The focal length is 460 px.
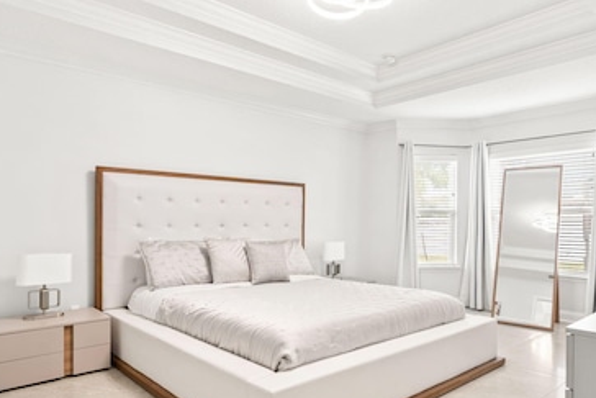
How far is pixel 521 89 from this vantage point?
14.7 feet

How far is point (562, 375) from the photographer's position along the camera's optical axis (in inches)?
135

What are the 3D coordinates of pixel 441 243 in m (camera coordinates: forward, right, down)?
(6.10, 1.94, 0.60)

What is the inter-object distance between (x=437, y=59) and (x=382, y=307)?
8.17ft

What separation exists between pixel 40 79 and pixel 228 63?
1487 millimetres

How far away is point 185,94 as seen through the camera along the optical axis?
15.2 ft

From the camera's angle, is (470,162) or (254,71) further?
(470,162)

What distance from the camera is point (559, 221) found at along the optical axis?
16.8 feet

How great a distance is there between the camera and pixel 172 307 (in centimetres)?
332

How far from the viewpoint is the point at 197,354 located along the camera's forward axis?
2.68 meters

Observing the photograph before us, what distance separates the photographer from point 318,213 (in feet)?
19.1

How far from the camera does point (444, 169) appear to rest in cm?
616

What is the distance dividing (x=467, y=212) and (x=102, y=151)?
4418mm

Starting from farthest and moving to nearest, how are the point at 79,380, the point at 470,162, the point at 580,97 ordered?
the point at 470,162 > the point at 580,97 > the point at 79,380

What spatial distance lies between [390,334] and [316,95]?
9.13 ft

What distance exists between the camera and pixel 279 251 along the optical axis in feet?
14.9

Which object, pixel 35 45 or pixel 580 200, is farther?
pixel 580 200

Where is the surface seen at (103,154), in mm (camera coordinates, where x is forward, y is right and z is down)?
(4090, -1674, -376)

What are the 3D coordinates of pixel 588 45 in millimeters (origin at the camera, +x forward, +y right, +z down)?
(3527, 2252, -1185)

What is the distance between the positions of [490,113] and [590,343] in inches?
179

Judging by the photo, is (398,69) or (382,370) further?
(398,69)

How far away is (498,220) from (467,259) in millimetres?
636

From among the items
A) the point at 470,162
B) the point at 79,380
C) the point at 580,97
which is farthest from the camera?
the point at 470,162
